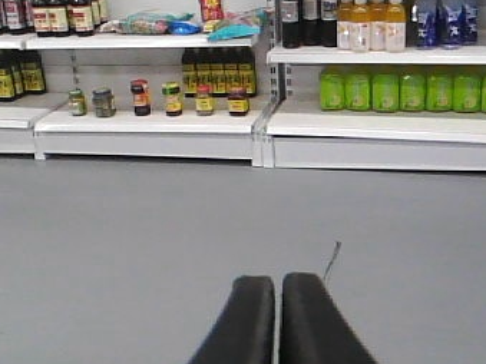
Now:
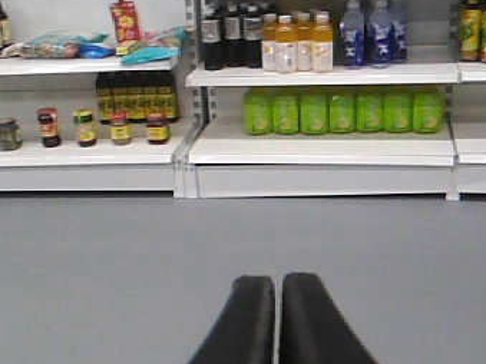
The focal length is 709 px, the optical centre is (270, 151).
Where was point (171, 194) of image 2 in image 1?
[249, 162]
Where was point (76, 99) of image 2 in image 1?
[164, 73]
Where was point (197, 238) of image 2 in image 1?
[272, 202]
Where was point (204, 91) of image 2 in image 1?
[281, 68]
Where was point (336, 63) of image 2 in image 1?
[408, 44]
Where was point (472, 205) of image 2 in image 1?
out of view
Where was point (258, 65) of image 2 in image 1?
[334, 44]
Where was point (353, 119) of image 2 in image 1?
[423, 98]
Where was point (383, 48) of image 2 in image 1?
[454, 29]
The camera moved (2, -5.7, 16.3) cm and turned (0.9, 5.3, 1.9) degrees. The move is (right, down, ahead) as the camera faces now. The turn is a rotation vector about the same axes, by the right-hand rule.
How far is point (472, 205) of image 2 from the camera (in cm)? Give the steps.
Match in image 1: out of view, so can't triangulate
Depth by eye ≈ 225.8 cm
